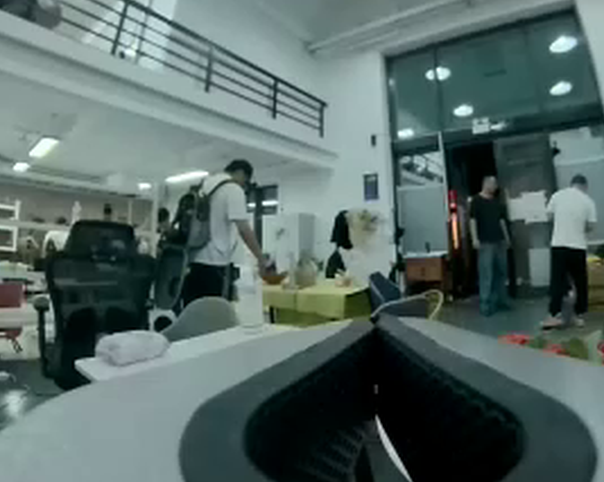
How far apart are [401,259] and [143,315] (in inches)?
180.54

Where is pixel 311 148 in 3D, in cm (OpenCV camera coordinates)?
(14.4, -168.5, 614.4)

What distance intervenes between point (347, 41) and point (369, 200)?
3191 millimetres

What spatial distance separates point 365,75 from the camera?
607.1 cm

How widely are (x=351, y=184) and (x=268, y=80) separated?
246.4 centimetres

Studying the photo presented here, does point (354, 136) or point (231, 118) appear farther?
point (354, 136)

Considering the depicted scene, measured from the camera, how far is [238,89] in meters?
4.92

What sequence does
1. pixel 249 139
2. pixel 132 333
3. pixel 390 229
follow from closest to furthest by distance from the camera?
pixel 132 333 → pixel 249 139 → pixel 390 229

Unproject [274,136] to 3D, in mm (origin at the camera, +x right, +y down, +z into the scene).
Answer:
(-467, -1654, 5390)

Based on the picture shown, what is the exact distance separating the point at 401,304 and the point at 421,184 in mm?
4910

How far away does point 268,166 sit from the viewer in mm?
6725

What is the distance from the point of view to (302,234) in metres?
6.63

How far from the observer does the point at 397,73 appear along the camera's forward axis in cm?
598.0

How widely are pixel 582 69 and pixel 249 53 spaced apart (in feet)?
18.38

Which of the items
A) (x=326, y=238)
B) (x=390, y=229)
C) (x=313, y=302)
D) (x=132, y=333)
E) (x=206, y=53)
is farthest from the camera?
(x=326, y=238)

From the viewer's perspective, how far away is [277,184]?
7.46 m

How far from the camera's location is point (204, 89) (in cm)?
440.7

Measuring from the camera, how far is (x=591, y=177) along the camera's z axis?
13.318ft

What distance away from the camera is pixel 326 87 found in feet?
21.69

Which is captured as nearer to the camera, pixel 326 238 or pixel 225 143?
pixel 225 143

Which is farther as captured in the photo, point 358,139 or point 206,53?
point 358,139

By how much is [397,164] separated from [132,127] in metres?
4.43

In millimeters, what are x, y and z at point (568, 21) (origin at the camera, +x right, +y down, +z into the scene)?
(4487, -3529, 3881)
